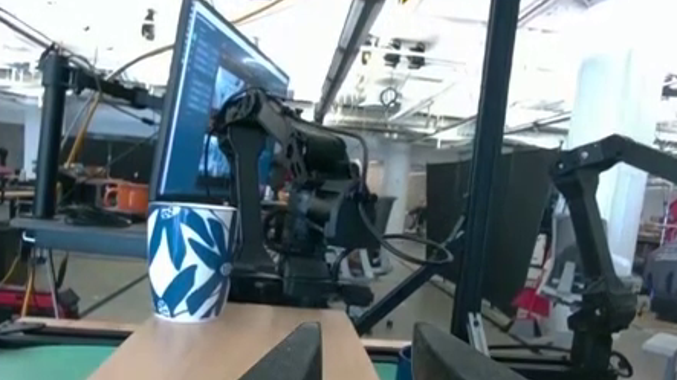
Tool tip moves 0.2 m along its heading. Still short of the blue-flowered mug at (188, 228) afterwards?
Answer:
yes
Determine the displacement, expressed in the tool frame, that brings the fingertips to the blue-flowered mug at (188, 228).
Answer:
left: 0.129 m, down: 0.069 m, forward: 0.318 m
